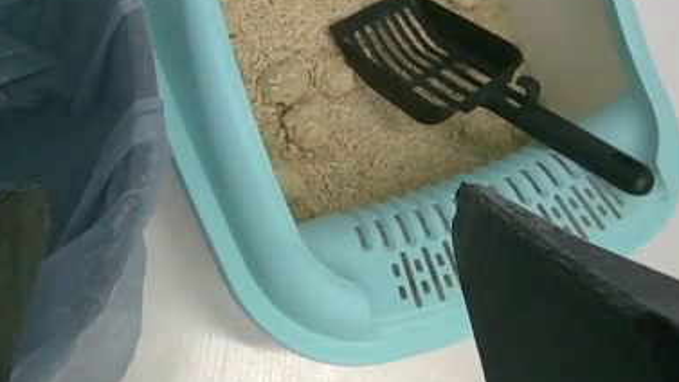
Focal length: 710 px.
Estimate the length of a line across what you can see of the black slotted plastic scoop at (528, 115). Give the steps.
Physical span ≈ 22.8 cm
Edges: (344, 18), (653, 181)
Apparent span = sqrt((653 - 344)^2 + (181 - 18)^2) = 349 px
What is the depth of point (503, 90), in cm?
46.3
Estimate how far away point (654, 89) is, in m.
0.448
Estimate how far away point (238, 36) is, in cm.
50.4
